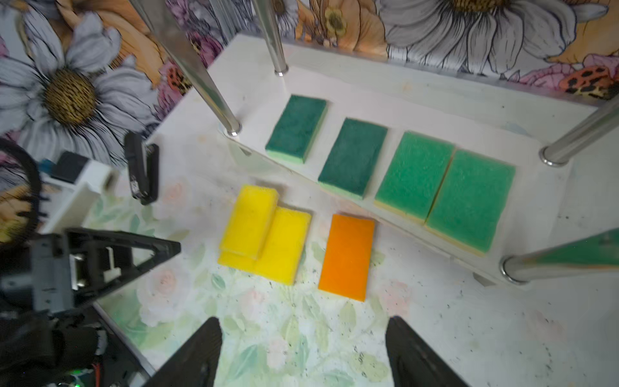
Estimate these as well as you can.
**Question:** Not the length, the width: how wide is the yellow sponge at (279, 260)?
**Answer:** 6.4cm

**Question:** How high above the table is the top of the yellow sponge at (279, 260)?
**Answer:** 2.2cm

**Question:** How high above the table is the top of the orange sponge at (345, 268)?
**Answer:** 2.0cm

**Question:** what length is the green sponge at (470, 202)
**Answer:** 11.6cm

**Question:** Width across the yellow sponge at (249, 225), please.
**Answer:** 7.1cm

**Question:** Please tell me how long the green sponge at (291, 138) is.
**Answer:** 11.7cm

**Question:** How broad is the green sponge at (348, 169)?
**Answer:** 6.9cm

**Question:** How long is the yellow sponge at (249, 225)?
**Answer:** 11.3cm

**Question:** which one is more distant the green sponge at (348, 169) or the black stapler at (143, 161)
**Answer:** The black stapler

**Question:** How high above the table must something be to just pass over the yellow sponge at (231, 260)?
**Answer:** 2.3cm

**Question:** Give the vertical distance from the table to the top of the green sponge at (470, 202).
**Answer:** 8.8cm

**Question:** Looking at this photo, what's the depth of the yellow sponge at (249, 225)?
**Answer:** 36.0cm

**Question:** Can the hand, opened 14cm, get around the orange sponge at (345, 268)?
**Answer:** Yes

